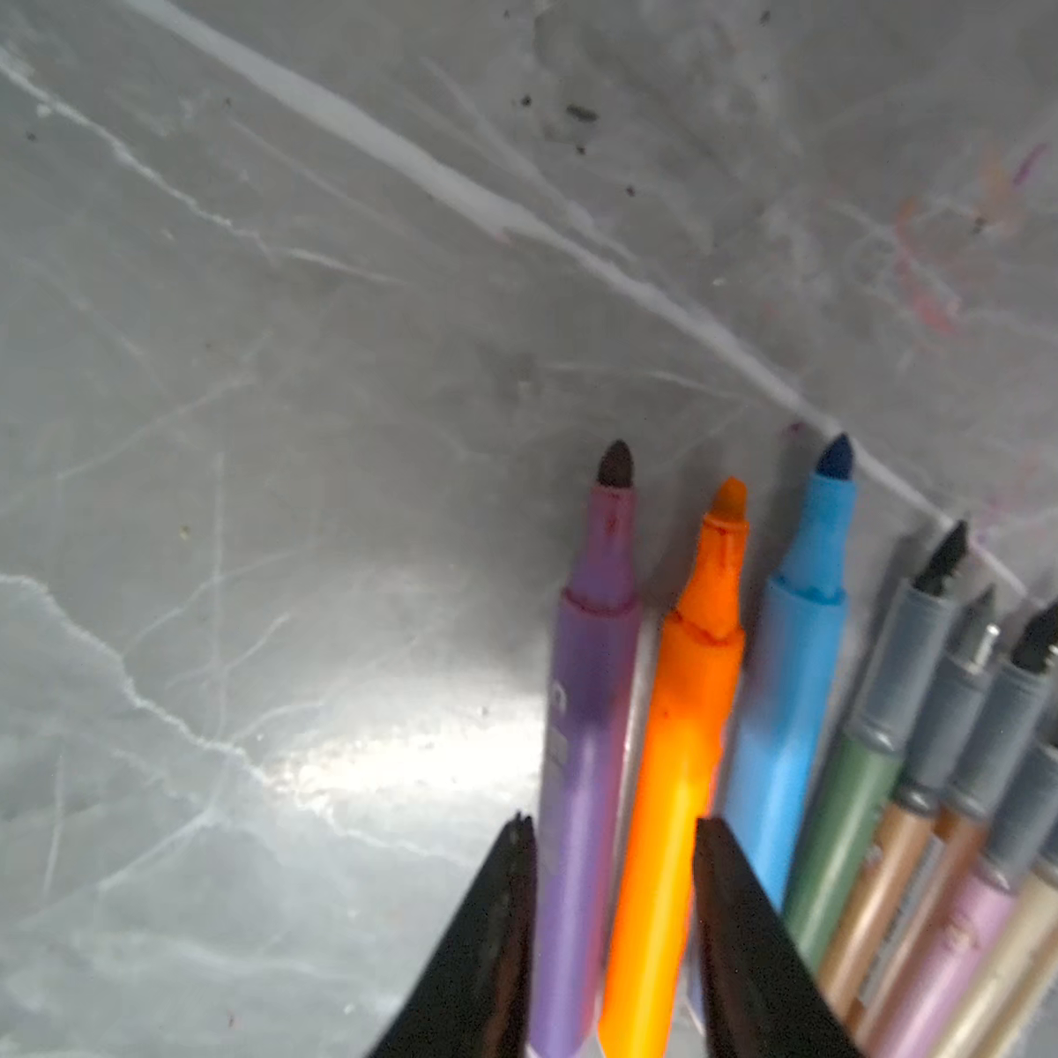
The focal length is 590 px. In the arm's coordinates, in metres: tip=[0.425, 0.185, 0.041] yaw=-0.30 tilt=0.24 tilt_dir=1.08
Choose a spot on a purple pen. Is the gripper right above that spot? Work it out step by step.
Purple pen: at (592, 733)
Spot straight below the gripper: (601, 788)
Gap right in the picture: about -0.001 m
Gap up in the picture: about 0.010 m
Picture right, in the arm's axes = (cos(yaw), sin(yaw)) = (cos(-0.30), sin(-0.30)) = (0.955, -0.296)
Picture up, in the arm's axes = (-sin(yaw), cos(yaw)) = (0.296, 0.955)
Move = gap right * picture right + gap up * picture up = -0.001 * (0.955, -0.296) + 0.010 * (0.296, 0.955) = (0.002, 0.010) m
Goal = tip + move = (0.425, 0.185) + (0.002, 0.010) = (0.427, 0.195) m
Length of the move = sqrt(0.002^2 + 0.010^2) = 0.010 m
Lined up (within 0.02 m)? 0.010 < 0.02, so yes
